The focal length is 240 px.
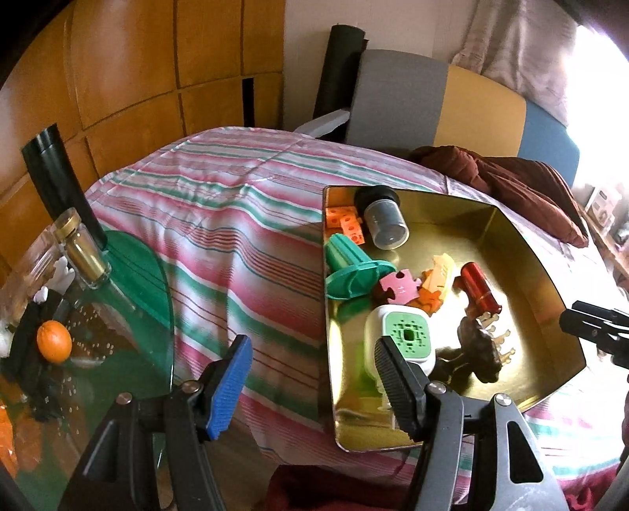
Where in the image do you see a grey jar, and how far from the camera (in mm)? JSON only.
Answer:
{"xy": [383, 222], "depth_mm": 255}

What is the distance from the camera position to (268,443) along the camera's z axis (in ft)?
0.501

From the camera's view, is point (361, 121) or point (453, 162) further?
point (361, 121)

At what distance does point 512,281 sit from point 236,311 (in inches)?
13.84

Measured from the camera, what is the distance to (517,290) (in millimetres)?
241

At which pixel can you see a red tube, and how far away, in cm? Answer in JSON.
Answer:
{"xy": [479, 291], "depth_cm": 22.0}

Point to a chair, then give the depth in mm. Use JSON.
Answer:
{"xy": [431, 98], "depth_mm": 699}

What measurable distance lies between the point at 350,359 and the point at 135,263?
0.927 ft

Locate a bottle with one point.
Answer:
(80, 252)

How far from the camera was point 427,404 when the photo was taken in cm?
6.7

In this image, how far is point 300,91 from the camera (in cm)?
111.6

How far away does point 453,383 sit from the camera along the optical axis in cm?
17.4

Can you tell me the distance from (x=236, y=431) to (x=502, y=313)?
1.008 feet

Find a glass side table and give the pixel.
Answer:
(129,275)

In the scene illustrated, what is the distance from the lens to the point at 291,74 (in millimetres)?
1049

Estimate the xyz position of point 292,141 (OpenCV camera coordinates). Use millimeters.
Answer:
(-49, -325, 525)

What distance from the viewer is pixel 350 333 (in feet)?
0.689

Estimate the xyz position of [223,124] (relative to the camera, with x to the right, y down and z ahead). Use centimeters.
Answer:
(-39.7, -67.1, 87.7)

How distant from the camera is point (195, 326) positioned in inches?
7.98

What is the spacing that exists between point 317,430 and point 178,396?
12.9cm

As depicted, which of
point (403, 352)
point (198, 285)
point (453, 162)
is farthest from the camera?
point (453, 162)

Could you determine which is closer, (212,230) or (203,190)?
(212,230)

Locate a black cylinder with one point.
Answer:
(59, 184)
